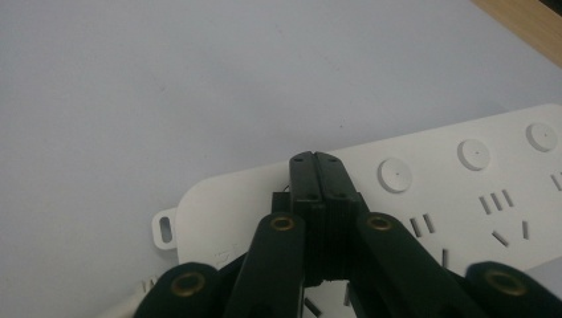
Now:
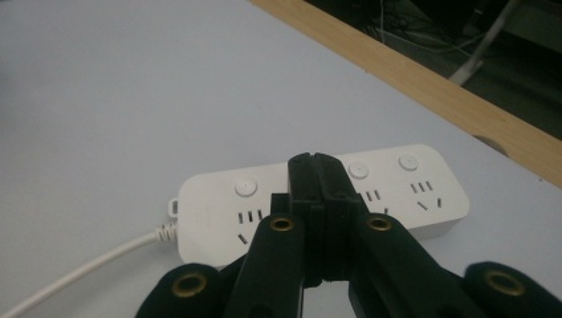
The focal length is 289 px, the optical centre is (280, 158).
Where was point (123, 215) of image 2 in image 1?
[70, 245]
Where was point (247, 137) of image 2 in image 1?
[268, 85]
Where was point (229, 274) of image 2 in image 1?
on the gripper
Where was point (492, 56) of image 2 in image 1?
out of view
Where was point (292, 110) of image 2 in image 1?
[332, 37]
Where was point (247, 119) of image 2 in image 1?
[264, 53]
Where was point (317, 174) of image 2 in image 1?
on the gripper
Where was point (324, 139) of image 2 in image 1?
[385, 88]
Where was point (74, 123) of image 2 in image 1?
out of view
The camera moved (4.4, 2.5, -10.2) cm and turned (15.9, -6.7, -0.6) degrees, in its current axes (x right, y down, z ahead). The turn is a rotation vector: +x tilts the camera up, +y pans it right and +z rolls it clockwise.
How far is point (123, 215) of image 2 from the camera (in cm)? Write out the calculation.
In image 1: (70, 245)
Lens distortion: small
With the camera's turn undone = (70, 245) rotated by (-15.9, 6.7, 0.6) degrees = (94, 329)
Disparity in y = 329 - 215 = 114 px
Pixels from centre = 329 - 158 = 171 px
Depth = (focal length · move down - pixels from centre · move ahead) / disparity = (289 · 2.5 - 171 · (-10.2)) / 114 = (722.5 - (-1744.2)) / 114 = 2466.7 / 114 = 21.6 cm
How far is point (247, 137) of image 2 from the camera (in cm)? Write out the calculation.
In image 1: (268, 85)
Lens distortion: small
With the camera's turn undone = (268, 85) rotated by (-15.9, 6.7, 0.6) degrees = (302, 167)
Disparity in x = 302 - 247 = 55 px
Pixels from centre = 302 - 280 = 22 px
Depth = (focal length · move right - pixels from centre · move ahead) / disparity = (289 · 4.4 - 22 · (-10.2)) / 55 = (1271.6 - (-224.4)) / 55 = 1496 / 55 = 27.2 cm
